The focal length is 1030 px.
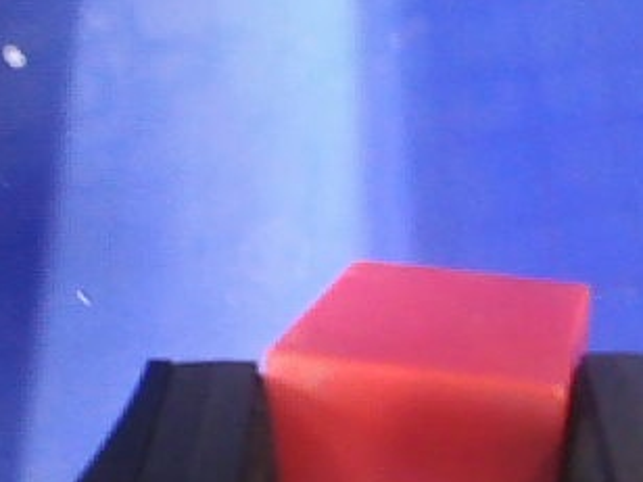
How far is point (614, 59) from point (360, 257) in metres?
0.120

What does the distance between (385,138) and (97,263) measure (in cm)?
11.3

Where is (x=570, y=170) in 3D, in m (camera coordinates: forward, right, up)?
(0.357, 0.088, 0.025)

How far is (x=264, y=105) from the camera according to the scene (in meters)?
0.396

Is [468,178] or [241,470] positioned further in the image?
[468,178]

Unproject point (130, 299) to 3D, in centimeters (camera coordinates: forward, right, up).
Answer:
(37.5, -6.7, -2.0)

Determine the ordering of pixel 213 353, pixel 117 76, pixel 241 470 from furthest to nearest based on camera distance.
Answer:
pixel 117 76 → pixel 213 353 → pixel 241 470

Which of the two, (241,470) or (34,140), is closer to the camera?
(241,470)

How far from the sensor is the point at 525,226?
13.86 inches

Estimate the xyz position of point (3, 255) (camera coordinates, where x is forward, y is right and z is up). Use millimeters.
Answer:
(394, -116, -5)

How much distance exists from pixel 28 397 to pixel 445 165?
164 mm

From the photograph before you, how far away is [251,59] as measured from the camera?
1.333 feet

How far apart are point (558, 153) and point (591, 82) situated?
0.106 feet

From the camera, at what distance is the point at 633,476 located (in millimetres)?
92

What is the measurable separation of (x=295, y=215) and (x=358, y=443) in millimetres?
266

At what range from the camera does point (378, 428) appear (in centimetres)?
10.9

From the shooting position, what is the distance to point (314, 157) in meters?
0.382

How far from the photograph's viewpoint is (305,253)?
1.202 feet

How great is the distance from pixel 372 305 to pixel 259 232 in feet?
0.816

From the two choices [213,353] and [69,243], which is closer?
[213,353]

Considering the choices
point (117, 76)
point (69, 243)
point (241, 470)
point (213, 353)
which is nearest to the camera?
point (241, 470)

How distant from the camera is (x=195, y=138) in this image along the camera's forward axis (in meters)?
0.397

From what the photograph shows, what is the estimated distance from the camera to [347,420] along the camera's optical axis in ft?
0.358
